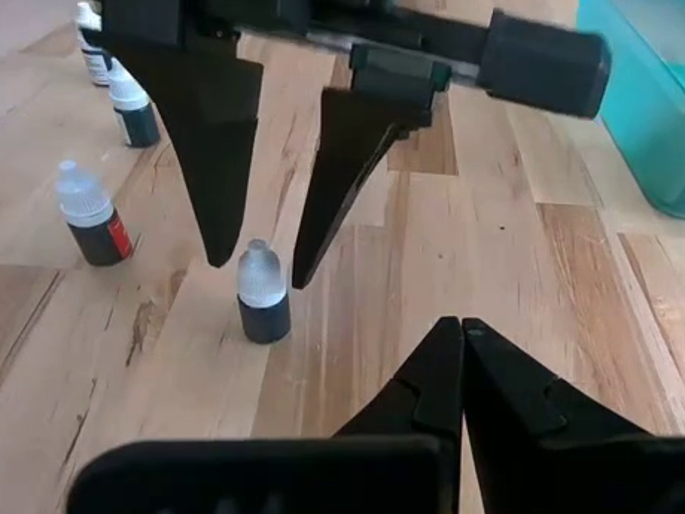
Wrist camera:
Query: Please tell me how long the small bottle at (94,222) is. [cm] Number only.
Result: 4.7
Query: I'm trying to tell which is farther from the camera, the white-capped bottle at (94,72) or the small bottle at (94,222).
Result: white-capped bottle
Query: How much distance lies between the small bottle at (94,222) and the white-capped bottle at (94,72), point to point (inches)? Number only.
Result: 6.7
